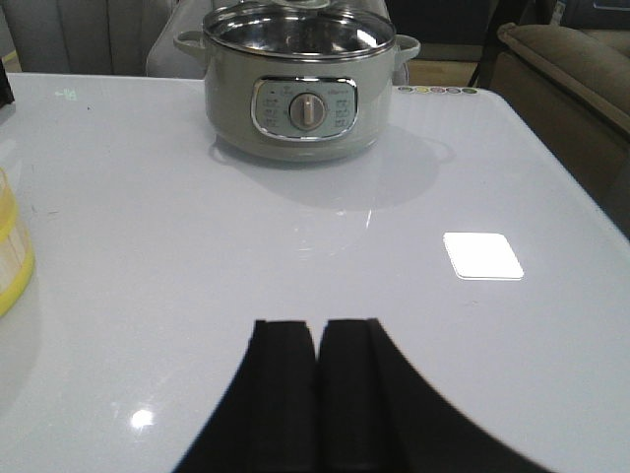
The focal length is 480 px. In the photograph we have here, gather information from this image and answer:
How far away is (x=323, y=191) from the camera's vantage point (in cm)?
56.2

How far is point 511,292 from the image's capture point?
1.442 feet

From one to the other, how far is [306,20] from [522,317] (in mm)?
448

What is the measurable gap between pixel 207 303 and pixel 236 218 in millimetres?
124

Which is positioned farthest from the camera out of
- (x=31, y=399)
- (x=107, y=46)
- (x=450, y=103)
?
(x=107, y=46)

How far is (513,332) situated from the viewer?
1.317 feet

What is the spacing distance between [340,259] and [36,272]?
0.272 meters

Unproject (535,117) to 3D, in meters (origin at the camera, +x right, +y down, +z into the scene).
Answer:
(0.639, -0.307, 1.399)

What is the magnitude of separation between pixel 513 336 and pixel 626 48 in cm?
145.5

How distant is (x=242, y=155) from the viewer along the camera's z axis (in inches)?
24.56

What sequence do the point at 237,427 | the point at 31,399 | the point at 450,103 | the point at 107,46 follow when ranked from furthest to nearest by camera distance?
1. the point at 107,46
2. the point at 450,103
3. the point at 31,399
4. the point at 237,427

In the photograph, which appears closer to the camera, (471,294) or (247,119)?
(471,294)

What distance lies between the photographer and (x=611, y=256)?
495 millimetres

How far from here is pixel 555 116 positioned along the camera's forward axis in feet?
4.277

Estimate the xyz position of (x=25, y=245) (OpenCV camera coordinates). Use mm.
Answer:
(-250, 18, 426)

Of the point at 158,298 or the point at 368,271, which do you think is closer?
the point at 158,298

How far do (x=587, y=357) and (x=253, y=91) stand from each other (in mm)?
404

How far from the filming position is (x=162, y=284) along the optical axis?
429 mm

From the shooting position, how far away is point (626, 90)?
1.093 meters

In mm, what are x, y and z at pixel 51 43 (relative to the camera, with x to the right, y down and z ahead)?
(-718, -500, 1351)

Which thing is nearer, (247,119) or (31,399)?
(31,399)

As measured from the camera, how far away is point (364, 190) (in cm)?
56.9

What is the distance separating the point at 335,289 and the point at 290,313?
48 millimetres
